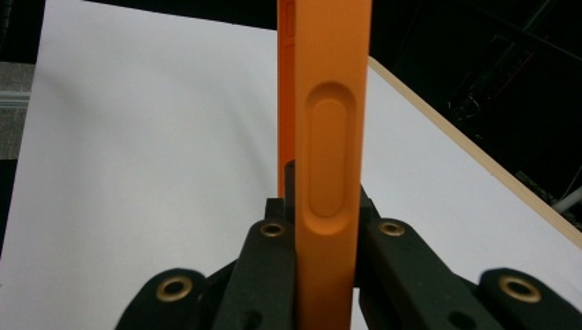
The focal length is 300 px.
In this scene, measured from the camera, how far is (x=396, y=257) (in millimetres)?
63

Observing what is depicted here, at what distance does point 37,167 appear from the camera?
210mm

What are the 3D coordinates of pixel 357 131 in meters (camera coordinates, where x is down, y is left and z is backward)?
(-0.006, -0.013, -0.058)

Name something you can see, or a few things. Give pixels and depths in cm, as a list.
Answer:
- case (330,138): 5.8 cm

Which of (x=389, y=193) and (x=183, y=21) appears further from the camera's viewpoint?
(x=183, y=21)

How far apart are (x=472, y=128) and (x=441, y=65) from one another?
0.649 meters

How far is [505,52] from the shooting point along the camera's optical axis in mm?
1629

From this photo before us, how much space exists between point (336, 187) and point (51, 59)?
1.195 feet

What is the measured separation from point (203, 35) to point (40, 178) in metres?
0.325

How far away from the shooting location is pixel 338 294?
0.223ft

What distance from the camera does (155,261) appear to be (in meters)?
0.187

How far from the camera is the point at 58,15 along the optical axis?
1.202 ft

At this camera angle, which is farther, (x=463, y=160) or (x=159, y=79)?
(x=463, y=160)

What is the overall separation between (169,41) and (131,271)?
32.9 centimetres

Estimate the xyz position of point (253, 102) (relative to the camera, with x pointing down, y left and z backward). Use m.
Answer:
(-0.074, 0.044, -0.357)

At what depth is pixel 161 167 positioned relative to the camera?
9.58 inches

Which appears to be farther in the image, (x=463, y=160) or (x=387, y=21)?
(x=387, y=21)

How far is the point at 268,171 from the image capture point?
27.7 cm
